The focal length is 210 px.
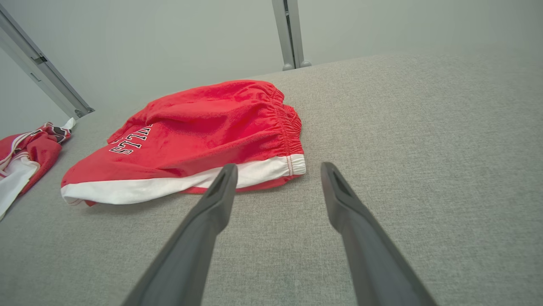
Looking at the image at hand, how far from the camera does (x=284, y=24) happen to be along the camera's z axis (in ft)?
2.287

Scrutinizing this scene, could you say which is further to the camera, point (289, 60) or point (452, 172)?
point (289, 60)

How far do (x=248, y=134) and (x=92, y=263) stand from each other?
0.222 m

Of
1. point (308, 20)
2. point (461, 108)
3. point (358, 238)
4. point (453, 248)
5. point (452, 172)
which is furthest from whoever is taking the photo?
point (308, 20)

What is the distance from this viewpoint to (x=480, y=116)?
230 mm

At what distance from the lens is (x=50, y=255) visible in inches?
9.46

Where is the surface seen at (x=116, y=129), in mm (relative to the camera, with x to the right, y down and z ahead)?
(-306, -44, 406)

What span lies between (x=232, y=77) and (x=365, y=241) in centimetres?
85.9

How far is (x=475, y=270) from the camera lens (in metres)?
0.143

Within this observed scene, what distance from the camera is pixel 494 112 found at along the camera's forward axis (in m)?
0.230

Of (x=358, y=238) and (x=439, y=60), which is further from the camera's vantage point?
(x=439, y=60)

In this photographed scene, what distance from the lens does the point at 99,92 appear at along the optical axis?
3.105ft

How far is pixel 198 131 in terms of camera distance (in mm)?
264

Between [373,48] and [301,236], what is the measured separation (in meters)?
0.755

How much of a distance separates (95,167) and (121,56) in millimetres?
805

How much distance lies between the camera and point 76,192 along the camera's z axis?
0.232m

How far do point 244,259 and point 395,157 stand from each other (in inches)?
7.08

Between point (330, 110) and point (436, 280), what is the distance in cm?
21.4

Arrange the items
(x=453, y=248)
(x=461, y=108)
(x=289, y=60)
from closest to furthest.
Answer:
(x=453, y=248) < (x=461, y=108) < (x=289, y=60)

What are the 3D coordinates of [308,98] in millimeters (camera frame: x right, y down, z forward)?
(58, -83, 326)

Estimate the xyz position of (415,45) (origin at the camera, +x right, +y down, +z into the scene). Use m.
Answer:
(0.485, -0.356, 0.682)

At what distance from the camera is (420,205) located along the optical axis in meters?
0.179

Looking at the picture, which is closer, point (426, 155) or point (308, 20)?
point (426, 155)
